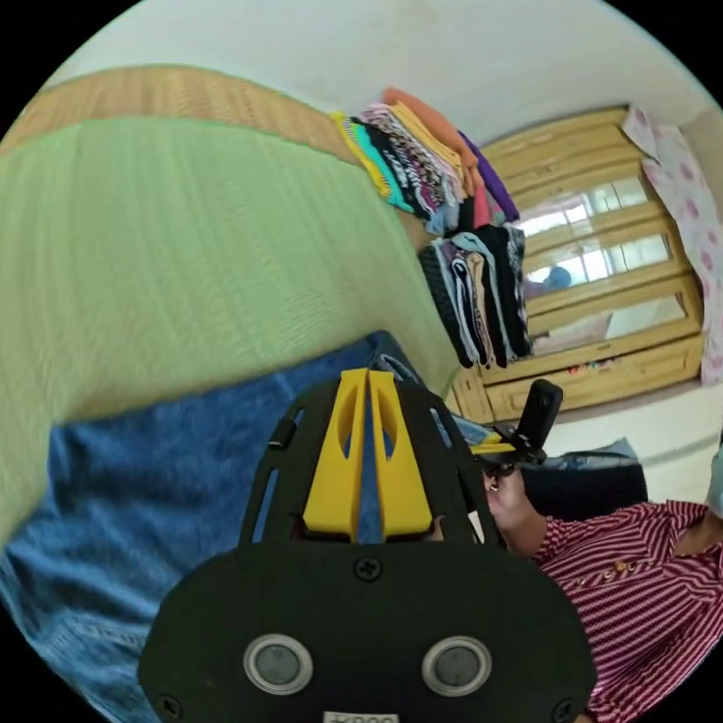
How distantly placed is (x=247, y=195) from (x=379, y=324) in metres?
0.318

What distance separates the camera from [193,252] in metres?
0.227

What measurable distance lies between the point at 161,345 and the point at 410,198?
0.775 meters

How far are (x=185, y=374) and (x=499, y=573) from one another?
0.261 m

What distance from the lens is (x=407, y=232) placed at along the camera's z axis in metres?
0.745

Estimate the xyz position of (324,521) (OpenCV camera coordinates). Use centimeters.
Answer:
(-1.1, 4.4, 6.0)

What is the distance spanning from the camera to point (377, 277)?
0.519 metres

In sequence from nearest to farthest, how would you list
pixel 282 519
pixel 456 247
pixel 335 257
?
pixel 282 519
pixel 335 257
pixel 456 247

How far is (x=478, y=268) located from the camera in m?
0.620

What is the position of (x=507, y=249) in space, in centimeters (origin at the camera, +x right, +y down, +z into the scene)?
(37.6, -29.9, 54.9)

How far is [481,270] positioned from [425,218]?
1.305 feet

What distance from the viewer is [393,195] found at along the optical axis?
658mm

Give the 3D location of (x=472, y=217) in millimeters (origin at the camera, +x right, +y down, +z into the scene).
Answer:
(446, -597, 872)

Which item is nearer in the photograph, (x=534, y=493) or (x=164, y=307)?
(x=164, y=307)

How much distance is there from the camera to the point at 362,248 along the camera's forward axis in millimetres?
506

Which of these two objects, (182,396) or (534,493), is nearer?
(182,396)

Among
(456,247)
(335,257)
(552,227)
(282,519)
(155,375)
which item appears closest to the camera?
(282,519)

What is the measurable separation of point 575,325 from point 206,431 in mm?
1841

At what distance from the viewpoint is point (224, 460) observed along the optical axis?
19.7cm

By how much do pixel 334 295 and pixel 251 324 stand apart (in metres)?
0.164

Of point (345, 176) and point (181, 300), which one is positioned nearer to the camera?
point (181, 300)

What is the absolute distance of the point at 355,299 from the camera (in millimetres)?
440

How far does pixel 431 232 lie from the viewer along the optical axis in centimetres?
91.8
